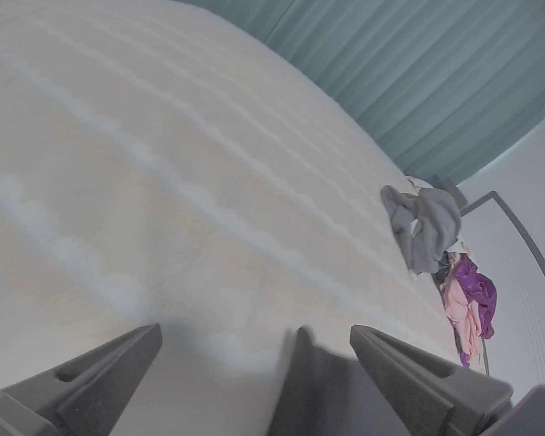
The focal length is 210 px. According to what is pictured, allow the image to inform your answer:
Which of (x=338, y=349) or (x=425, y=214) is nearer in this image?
(x=338, y=349)

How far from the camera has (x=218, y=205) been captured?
0.137 m

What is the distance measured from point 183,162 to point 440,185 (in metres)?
1.791

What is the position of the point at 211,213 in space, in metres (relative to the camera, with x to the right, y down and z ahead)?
(-0.039, -0.003, 0.130)

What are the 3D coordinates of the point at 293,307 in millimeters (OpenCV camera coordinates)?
(15, 59, 130)

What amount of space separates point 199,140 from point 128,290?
0.424ft

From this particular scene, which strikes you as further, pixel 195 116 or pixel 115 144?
pixel 195 116

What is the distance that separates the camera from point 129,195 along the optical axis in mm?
101

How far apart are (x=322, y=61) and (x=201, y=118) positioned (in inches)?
53.50

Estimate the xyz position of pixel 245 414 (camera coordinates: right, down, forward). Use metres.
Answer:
(-0.012, 0.097, 0.075)

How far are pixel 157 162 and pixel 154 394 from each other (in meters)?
0.132

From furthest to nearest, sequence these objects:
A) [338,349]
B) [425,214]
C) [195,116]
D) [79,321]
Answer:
[425,214]
[195,116]
[338,349]
[79,321]

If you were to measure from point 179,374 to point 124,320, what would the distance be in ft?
0.113

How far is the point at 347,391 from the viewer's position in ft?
0.335

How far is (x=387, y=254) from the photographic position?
27.6 centimetres

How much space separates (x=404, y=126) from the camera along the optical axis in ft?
3.992

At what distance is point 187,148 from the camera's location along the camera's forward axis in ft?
0.482

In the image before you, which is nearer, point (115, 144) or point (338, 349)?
point (115, 144)

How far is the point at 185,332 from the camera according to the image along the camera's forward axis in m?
0.083

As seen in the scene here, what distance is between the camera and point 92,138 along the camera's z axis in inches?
3.93

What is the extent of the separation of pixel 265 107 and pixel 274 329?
0.292 meters

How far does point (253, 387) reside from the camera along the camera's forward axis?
0.086 m

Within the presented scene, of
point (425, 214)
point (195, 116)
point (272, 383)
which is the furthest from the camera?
point (425, 214)
